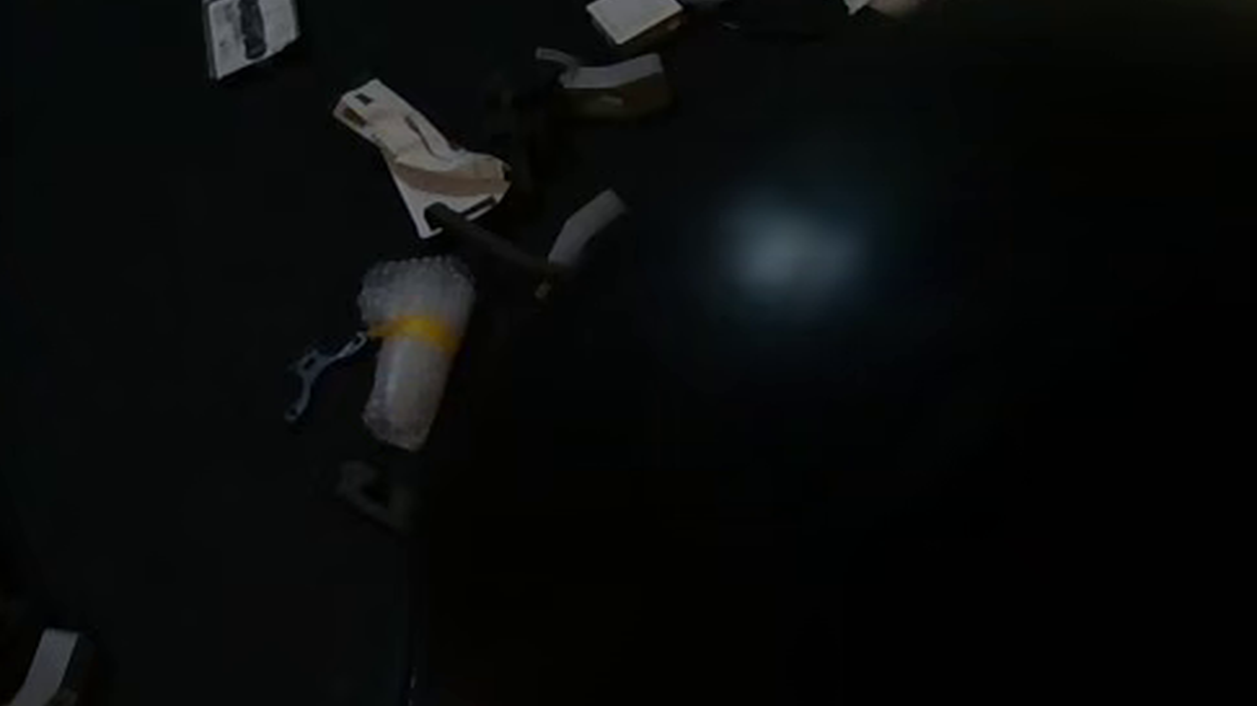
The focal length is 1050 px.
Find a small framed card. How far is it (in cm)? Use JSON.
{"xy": [252, 19], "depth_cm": 109.1}
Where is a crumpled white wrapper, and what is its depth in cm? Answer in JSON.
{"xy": [420, 148], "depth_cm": 92.7}
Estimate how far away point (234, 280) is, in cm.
95.0
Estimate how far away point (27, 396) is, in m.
0.95
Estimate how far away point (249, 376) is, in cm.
89.9
